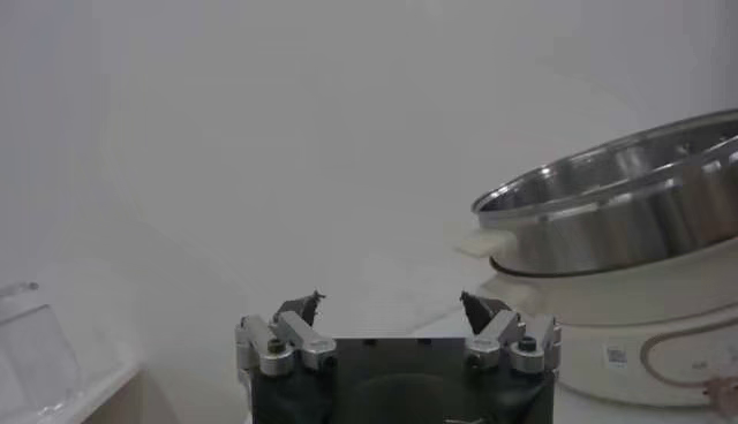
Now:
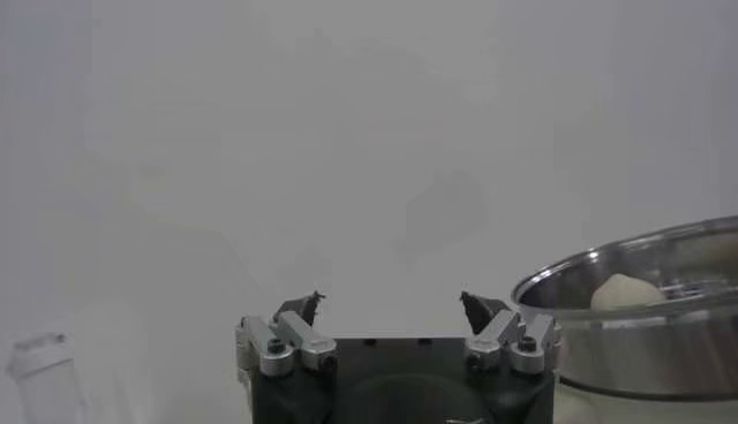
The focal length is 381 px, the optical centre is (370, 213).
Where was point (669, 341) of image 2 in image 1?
[601, 222]
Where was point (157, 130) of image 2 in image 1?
[106, 68]
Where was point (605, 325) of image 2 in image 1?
[550, 216]
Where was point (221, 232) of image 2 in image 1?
[188, 172]
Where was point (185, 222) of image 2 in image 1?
[148, 164]
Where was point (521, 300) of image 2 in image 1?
[481, 210]
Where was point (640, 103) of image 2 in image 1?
[591, 28]
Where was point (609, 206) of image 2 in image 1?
[561, 130]
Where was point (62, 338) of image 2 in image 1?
[35, 285]
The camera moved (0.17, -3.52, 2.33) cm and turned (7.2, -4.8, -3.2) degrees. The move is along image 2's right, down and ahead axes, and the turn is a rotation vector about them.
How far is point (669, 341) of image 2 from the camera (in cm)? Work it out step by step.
Same point in image 1: (601, 222)
Lens distortion: small
With the camera's turn undone = (601, 222) rotated by (-7.2, 4.8, 3.2) degrees = (648, 287)
Parallax in y = 287 - 341 = -54 px
Pixels from centre = 287 - 213 = 74 px
Depth = (focal length * move down - pixels from centre * move ahead) / parallax = (381 * (-3.52) - 74 * 2.33) / (-54) = (-1341.12 - 172.42) / (-54) = -1513.54 / (-54) = 28.0 cm
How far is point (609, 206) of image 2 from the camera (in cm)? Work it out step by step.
Same point in image 1: (561, 130)
Lens distortion: small
With the camera's turn undone = (561, 130) rotated by (-7.2, 4.8, 3.2) degrees = (602, 188)
Parallax in y = 188 - 206 = -18 px
Pixels from centre = 188 - 213 = -25 px
Depth = (focal length * move down - pixels from centre * move ahead) / parallax = (381 * (-3.52) - (-25) * 2.33) / (-18) = (-1341.12 - (-58.25)) / (-18) = -1282.87 / (-18) = 71.3 cm
